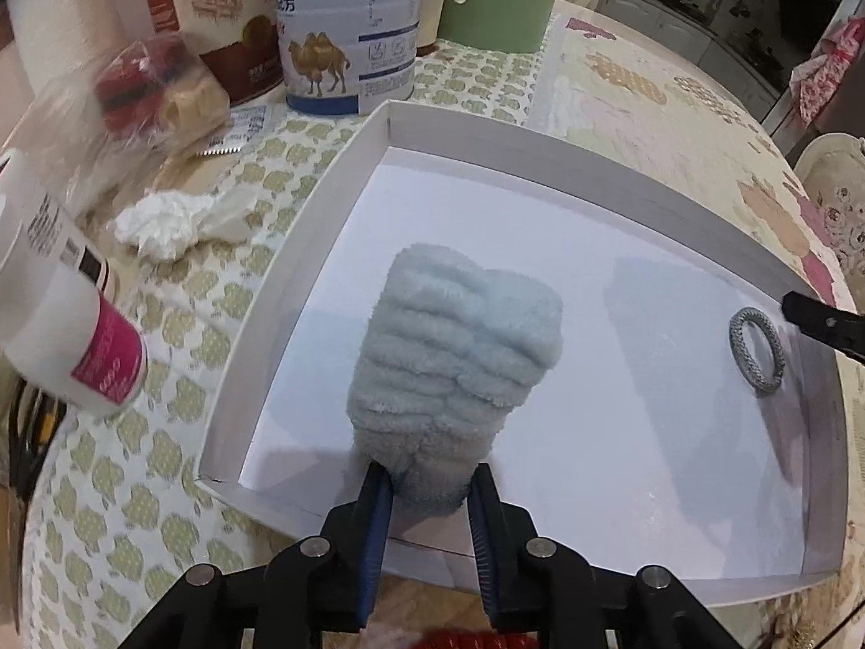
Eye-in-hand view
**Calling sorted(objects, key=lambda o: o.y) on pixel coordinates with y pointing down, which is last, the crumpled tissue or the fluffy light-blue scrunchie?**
The fluffy light-blue scrunchie

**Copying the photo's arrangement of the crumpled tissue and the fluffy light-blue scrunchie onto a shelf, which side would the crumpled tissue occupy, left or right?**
Left

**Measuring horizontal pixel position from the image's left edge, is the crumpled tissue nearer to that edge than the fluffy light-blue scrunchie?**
Yes

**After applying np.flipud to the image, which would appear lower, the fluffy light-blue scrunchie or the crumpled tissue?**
The crumpled tissue

